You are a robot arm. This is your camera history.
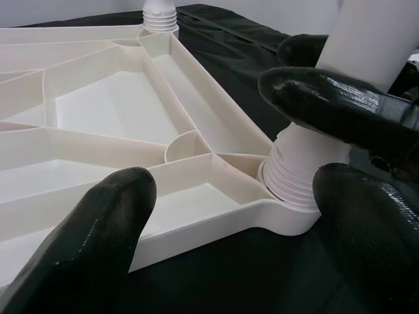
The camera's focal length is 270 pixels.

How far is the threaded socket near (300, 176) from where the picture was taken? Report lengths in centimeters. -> That's 15.0 centimetres.
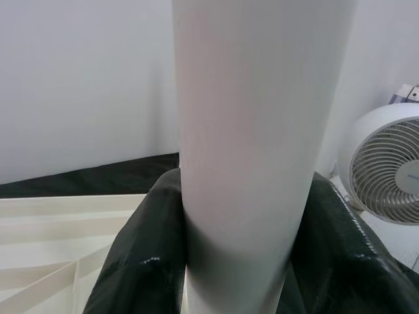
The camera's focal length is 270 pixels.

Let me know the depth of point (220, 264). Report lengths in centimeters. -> Approximately 6.7 centimetres.
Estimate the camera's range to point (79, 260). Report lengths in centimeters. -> Its depth is about 32.5 centimetres.
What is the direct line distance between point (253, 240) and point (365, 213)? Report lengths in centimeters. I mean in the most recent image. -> About 76.4 centimetres.
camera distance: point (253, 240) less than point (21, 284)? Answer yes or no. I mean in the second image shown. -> Yes.
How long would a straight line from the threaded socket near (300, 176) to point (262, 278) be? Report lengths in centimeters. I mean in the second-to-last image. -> My estimate is 7.3 centimetres.
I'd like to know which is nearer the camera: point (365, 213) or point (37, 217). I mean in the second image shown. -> Point (37, 217), it seems.
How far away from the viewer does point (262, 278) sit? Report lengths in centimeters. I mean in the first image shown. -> 17.0 centimetres from the camera.
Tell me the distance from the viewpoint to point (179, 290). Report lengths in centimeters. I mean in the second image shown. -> I'd say 6.4 centimetres.
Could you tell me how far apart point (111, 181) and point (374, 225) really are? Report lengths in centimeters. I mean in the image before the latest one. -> Around 7.3 centimetres.
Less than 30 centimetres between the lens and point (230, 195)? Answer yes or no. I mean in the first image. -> Yes.
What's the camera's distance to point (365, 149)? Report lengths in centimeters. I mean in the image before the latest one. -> It's about 10.5 centimetres away.
